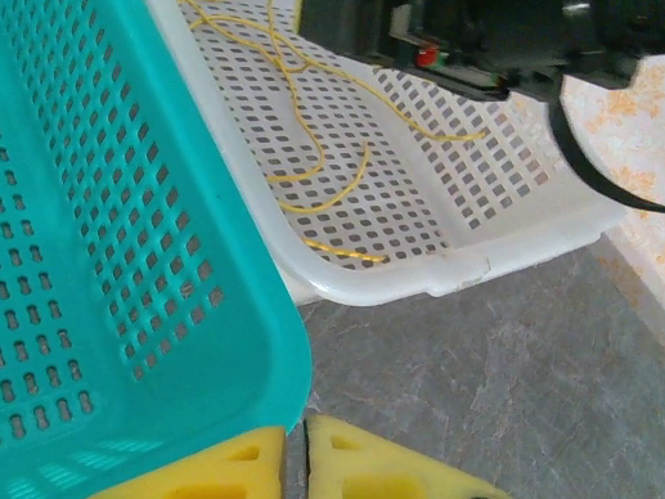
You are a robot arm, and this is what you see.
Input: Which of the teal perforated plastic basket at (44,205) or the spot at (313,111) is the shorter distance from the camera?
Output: teal perforated plastic basket at (44,205)
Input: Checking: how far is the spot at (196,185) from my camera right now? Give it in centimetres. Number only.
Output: 17
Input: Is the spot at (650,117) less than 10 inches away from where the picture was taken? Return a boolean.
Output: false
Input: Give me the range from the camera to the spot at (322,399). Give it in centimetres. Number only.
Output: 27
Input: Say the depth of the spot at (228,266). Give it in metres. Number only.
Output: 0.16
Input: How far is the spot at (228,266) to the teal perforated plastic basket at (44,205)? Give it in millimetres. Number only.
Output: 138
